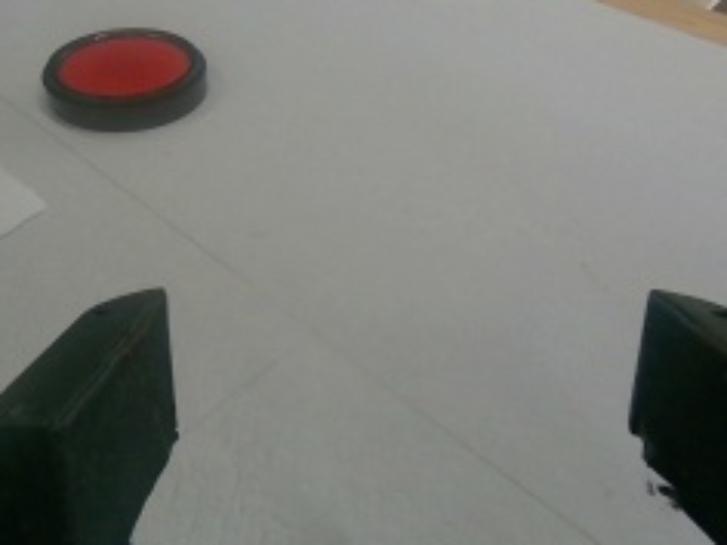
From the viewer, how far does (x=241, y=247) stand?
0.23 m

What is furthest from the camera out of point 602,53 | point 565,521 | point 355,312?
point 602,53

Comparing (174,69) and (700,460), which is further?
(174,69)

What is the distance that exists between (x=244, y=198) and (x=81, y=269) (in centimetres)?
6.3

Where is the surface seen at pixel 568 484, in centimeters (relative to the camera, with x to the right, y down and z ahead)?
(5.2, 5.4, 17.0)

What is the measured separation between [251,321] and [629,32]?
28.0cm

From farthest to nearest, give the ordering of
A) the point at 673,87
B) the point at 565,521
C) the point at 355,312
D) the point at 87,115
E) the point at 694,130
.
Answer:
the point at 673,87, the point at 694,130, the point at 87,115, the point at 355,312, the point at 565,521

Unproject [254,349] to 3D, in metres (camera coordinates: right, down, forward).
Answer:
(-0.032, 0.023, 0.196)

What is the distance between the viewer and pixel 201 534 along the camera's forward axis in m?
0.15

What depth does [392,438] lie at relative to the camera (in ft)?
0.58

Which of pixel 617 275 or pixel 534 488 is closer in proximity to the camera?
pixel 534 488

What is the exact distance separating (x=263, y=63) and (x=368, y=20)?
7.3 cm

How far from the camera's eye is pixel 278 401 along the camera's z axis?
0.601ft

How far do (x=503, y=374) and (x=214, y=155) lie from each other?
143mm

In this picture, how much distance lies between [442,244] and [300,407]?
8.3cm

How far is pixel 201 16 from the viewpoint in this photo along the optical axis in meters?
0.35

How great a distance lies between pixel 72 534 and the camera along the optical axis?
0.216 ft

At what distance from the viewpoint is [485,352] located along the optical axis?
0.657 ft

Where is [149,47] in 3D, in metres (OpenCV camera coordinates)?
(-0.096, -0.101, 0.300)

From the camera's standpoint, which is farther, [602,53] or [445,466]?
[602,53]

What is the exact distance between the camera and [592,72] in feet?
1.09

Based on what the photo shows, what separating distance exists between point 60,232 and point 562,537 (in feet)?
0.60

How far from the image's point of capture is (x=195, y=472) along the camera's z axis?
16.6cm
